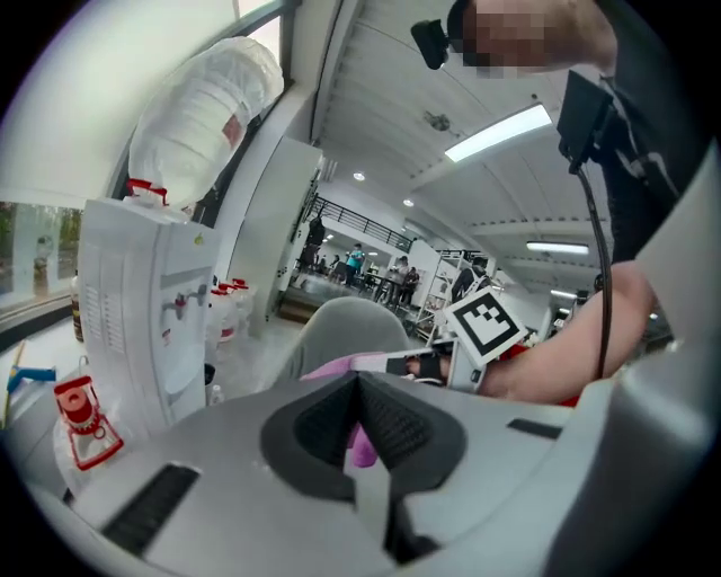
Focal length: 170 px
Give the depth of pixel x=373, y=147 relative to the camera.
2267 mm
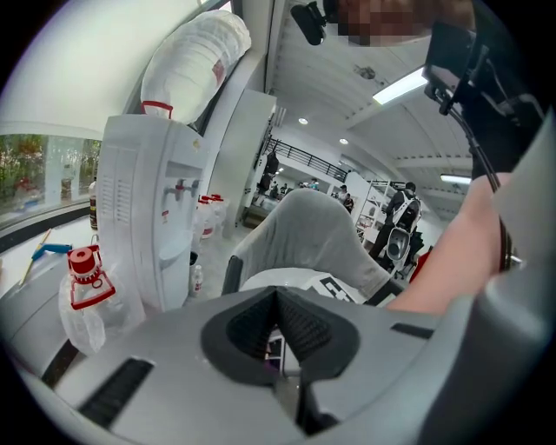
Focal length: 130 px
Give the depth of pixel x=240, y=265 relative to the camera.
195 mm
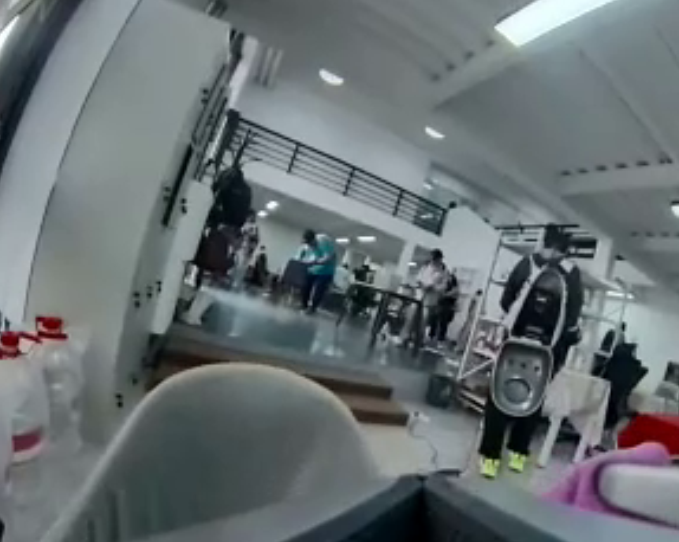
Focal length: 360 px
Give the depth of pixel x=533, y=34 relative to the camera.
1585 mm
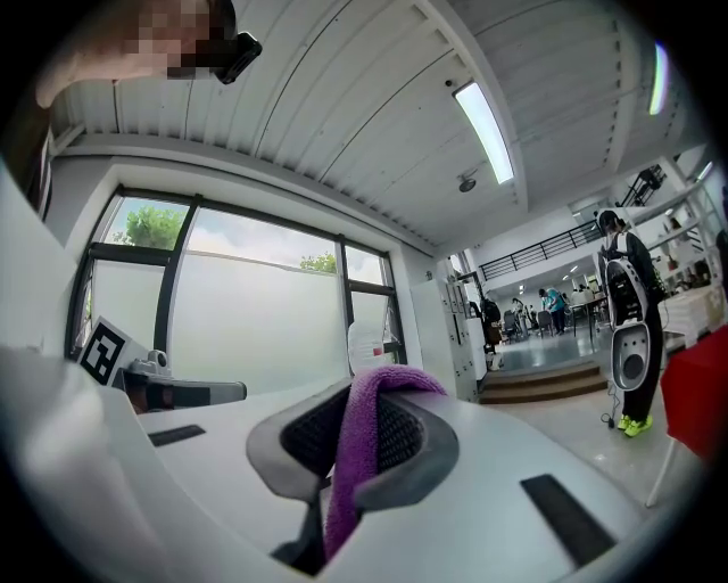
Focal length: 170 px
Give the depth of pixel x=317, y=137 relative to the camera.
1200 mm
